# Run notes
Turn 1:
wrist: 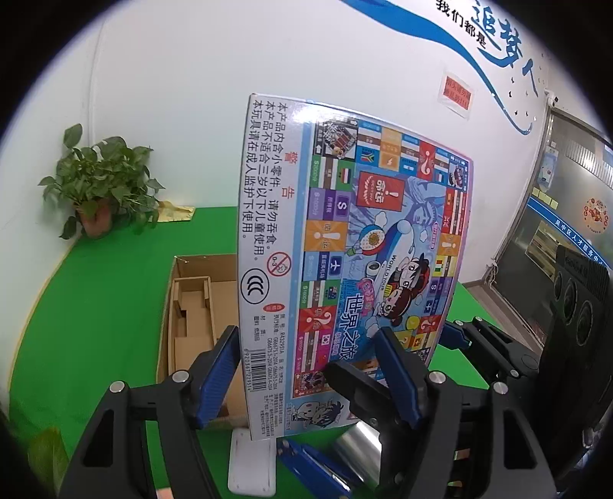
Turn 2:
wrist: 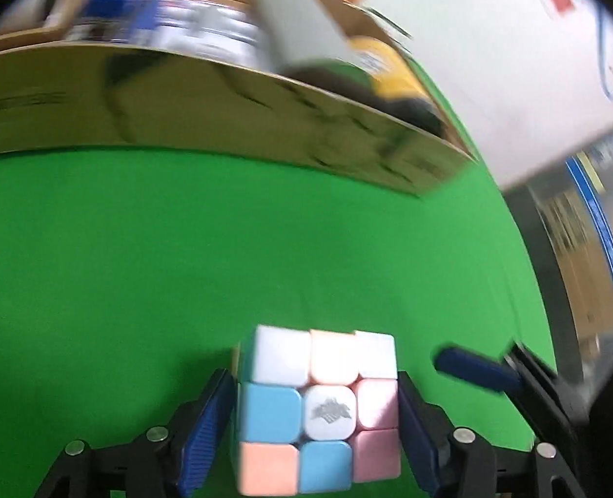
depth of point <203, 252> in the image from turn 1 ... 608 millimetres
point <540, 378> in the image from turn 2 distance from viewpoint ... 115 millimetres
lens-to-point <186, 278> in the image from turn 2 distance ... 147 millimetres
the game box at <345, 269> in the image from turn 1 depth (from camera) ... 105 millimetres
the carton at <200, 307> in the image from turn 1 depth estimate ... 410 millimetres
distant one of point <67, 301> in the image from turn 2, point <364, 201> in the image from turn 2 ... point <364, 201> in the image from turn 2
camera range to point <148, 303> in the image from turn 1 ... 424 millimetres
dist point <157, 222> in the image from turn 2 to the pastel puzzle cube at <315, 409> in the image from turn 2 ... 124 millimetres
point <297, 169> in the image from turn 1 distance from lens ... 86 millimetres
